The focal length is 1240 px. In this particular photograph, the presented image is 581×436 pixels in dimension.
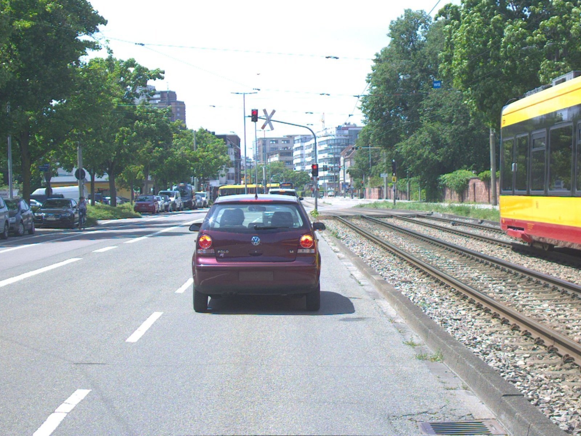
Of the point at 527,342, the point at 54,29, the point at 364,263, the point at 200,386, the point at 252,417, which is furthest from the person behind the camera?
the point at 54,29

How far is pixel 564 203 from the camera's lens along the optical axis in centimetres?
2359

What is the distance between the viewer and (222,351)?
39.5ft

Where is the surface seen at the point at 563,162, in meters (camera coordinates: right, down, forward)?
(5.20, -1.06, 23.82)

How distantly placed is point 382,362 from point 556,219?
13.7 metres

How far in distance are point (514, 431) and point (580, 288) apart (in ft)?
32.9

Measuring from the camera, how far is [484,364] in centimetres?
1023

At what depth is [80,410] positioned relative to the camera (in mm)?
8740

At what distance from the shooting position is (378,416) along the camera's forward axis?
8677 millimetres

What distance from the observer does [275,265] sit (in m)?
14.8

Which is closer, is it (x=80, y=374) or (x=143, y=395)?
(x=143, y=395)

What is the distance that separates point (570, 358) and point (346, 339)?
2.55 m

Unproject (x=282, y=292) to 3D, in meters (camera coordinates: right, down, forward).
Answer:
(-0.09, 0.88, 14.80)

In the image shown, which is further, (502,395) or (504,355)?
(504,355)

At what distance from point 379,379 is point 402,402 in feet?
3.74

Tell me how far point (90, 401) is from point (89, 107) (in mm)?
61795

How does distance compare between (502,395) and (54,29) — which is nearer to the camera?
(502,395)

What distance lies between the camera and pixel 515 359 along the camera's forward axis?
36.5ft

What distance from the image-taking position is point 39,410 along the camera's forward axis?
8.68 m

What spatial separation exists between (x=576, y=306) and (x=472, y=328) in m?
3.38

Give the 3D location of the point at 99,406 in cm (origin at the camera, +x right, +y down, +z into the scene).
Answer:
(-137, 134, 889)

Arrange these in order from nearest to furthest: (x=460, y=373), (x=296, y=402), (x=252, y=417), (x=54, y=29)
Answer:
1. (x=252, y=417)
2. (x=296, y=402)
3. (x=460, y=373)
4. (x=54, y=29)

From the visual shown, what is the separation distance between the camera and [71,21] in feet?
178
